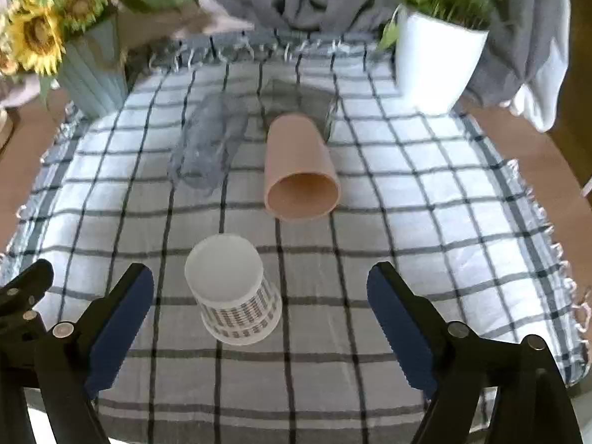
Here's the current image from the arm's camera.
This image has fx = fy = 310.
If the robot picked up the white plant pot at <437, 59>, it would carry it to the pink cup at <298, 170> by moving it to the left in the frame.
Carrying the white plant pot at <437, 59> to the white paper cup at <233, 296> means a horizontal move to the left in the frame.
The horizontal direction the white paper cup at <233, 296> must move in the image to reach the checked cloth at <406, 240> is right.
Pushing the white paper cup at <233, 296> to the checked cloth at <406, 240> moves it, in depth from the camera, farther
